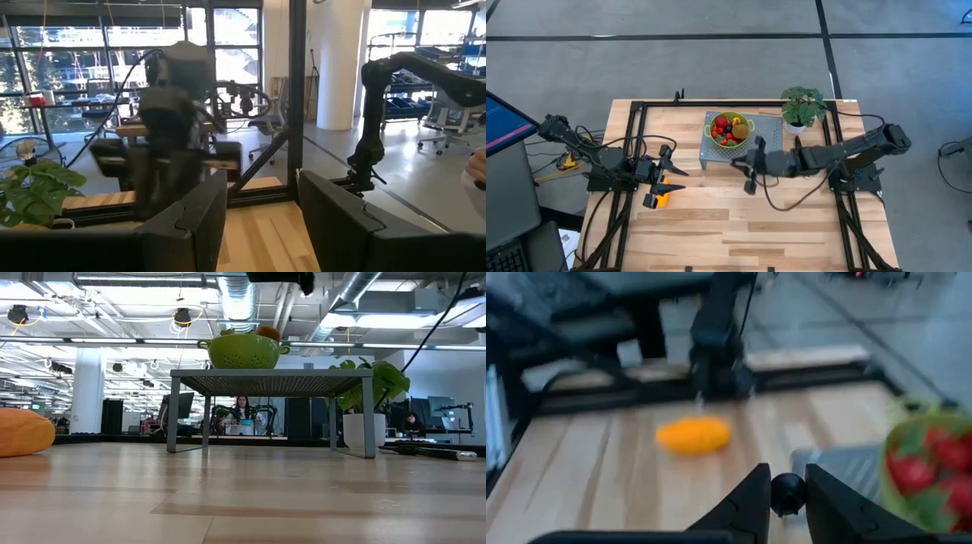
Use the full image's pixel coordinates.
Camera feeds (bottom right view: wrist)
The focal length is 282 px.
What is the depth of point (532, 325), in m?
0.426
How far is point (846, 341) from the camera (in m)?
2.747
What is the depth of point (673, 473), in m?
0.435
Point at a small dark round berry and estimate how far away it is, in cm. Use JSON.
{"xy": [787, 494], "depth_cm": 10.2}
